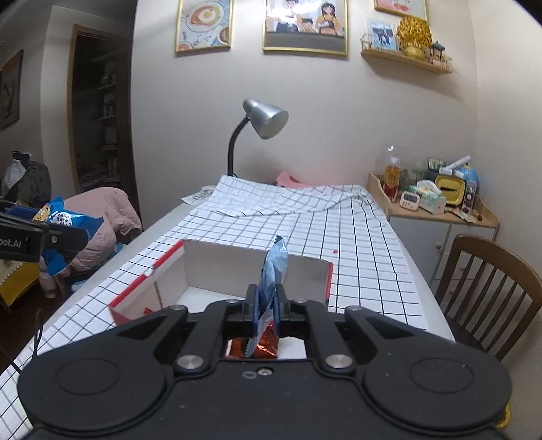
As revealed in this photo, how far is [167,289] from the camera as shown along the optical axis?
1.371 ft

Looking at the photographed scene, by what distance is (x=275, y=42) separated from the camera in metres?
0.919

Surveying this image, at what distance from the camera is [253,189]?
103.0 cm

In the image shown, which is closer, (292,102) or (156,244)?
(156,244)

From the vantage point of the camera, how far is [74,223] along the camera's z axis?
0.156 m

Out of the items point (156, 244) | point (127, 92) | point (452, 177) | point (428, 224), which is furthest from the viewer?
point (127, 92)

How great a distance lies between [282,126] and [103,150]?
2992mm

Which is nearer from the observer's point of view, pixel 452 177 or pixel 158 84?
pixel 452 177

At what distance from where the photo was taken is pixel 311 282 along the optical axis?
0.421 meters

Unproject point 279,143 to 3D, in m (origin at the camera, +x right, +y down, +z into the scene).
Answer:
(0.061, -0.406, 1.131)

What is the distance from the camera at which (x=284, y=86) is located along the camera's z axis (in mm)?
1015

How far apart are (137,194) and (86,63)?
102.26 inches

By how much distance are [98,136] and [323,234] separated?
355.8 centimetres

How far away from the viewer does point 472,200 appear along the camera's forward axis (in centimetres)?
87.7

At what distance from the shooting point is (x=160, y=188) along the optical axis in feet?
4.299

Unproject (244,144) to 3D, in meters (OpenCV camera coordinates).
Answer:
(-0.105, -0.409, 1.156)

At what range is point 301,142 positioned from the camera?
1.113 m

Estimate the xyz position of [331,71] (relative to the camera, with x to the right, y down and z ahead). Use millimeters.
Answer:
(295, -714, 952)

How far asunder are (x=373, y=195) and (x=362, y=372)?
106.0 centimetres

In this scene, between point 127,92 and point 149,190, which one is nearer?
point 149,190

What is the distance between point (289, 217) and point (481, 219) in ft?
2.845

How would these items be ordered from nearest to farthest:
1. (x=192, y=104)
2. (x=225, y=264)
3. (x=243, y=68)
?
(x=225, y=264) < (x=243, y=68) < (x=192, y=104)

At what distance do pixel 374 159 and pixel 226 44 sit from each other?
89.5cm
